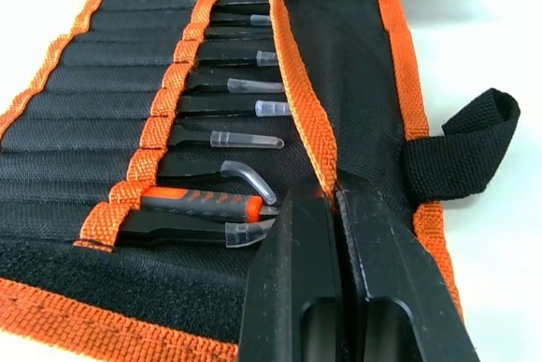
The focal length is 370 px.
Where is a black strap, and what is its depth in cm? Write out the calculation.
Position in the image: (463, 144)
Edge pixels: (408, 189), (518, 119)
Size in pixels = √((518 − 408)² + (189 − 119)²) = 130 px
Real size ≈ 4.3 cm
Distance = focal length × real size / size in pixels = 370 × 4.3 / 130 = 12.2 cm
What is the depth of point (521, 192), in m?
0.133
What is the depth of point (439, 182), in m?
0.118
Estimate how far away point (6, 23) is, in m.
0.200
